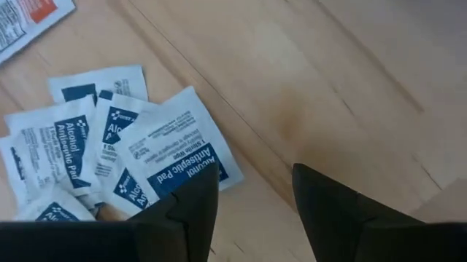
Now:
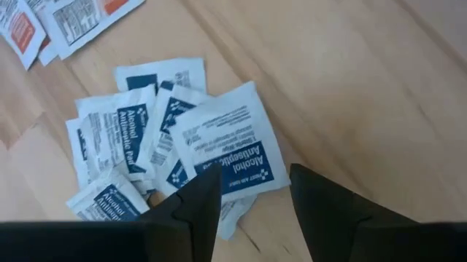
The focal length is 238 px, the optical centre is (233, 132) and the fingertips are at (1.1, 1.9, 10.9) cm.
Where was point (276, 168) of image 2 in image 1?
[229, 166]
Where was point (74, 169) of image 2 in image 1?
[11, 189]
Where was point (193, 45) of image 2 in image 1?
[130, 52]
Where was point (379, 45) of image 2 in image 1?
[305, 46]
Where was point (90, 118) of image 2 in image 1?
[24, 135]
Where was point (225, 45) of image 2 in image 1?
[162, 51]
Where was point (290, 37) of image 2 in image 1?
[223, 41]
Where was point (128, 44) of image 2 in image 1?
[61, 53]
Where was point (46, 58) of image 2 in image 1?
out of view
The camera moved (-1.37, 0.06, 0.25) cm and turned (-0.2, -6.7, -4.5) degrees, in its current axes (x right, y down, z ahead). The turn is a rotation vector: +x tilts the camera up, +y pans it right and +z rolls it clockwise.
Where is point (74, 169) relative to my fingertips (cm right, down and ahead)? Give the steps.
Same point in image 1: (11, 189)
Lens distortion: small
With the camera's turn undone = (11, 189) rotated by (0.2, 6.7, 4.5) degrees = (55, 168)
Shift in x = 55 − 74 = -19 px
Pixels from centre = 55 − 233 = -178 px
Depth = (focal length × move right − pixels from centre × move ahead) ÷ shift = (238 × (-1.37) − (-178) × 0.25) ÷ (-19) = (-326.06 − (-44.5)) ÷ (-19) = -281.56 ÷ (-19) = 14.8 cm
Right of the camera = (x − centre x) × depth ÷ focal length = (74 − 233) × 14.8 ÷ 238 = -9.9 cm
Down from the camera = (y − centre y) × depth ÷ focal length = (169 − 132) × 14.8 ÷ 238 = 2.3 cm
Offset = (right, down, depth) − fingertips = (-9.9, 2.3, 14.8) − (1.1, 1.9, 10.9) = (-11.0, 0.4, 3.9) cm
Would closing now pinch that exact spot? no
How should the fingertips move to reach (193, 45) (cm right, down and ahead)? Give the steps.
Same point in image 1: (130, 52)
Lens distortion: small
With the camera's turn undone = (130, 52) rotated by (0.2, 6.7, 4.5) degrees = (168, 48)
Shift in x = 168 − 193 = -25 px
Pixels from centre = 168 − 233 = -65 px
Depth = (focal length × move right − pixels from centre × move ahead) ÷ shift = (238 × (-1.37) − (-65) × 0.25) ÷ (-25) = (-326.06 − (-16.25)) ÷ (-25) = -309.81 ÷ (-25) = 12.4 cm
Right of the camera = (x − centre x) × depth ÷ focal length = (193 − 233) × 12.4 ÷ 238 = -2.1 cm
Down from the camera = (y − centre y) × depth ÷ focal length = (45 − 132) × 12.4 ÷ 238 = -4.5 cm
Offset = (right, down, depth) − fingertips = (-2.1, -4.5, 12.4) − (1.1, 1.9, 10.9) = (-3.2, -6.4, 1.5) cm
Would closing now pinch that exact spot? no
